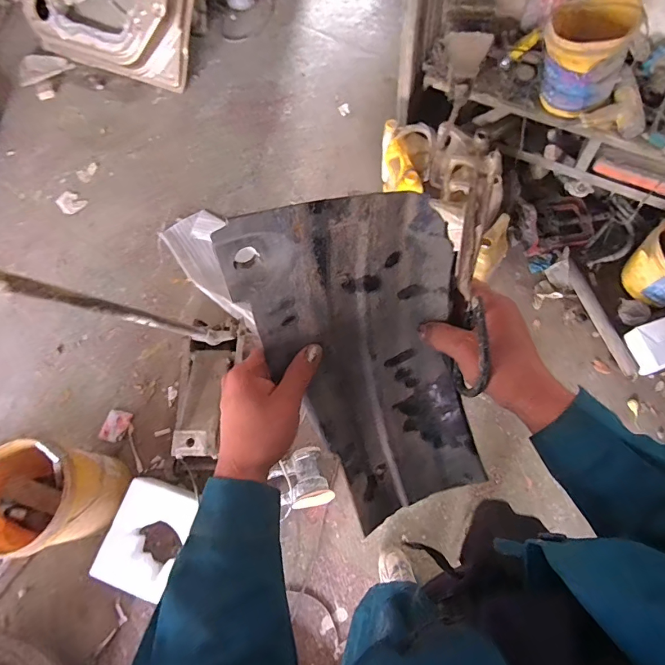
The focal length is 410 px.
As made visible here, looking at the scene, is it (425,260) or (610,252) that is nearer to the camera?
(425,260)

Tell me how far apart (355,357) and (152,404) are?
1358 millimetres

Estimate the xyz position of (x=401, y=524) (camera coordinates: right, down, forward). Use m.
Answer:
(0.235, 0.646, 1.360)

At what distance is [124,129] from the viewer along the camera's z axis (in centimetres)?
216.4

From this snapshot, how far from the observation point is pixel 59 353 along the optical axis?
1713mm

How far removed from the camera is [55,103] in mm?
2220

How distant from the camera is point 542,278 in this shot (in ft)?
5.246

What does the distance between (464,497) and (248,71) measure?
89.66 inches

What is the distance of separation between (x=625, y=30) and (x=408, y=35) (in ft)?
2.296

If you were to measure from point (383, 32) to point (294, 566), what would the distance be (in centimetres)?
251.4

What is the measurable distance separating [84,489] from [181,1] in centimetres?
214.5

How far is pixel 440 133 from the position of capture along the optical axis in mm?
1581

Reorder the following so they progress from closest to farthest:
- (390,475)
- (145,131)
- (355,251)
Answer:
(355,251), (390,475), (145,131)

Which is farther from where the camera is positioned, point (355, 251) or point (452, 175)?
point (452, 175)

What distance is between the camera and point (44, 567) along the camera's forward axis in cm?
142.3

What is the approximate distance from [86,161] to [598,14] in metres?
2.181

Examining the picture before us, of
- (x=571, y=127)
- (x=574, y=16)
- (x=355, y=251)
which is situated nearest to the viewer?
(x=355, y=251)

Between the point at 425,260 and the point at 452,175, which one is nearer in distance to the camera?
the point at 425,260

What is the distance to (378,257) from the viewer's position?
0.380 metres

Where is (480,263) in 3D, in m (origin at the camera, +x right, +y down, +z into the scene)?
(0.521, -0.239, 1.428)

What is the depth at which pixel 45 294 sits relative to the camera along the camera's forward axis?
0.786 meters

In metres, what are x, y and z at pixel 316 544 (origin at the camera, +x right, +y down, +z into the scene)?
(-0.050, 0.714, 1.372)

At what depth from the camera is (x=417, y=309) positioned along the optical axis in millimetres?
432
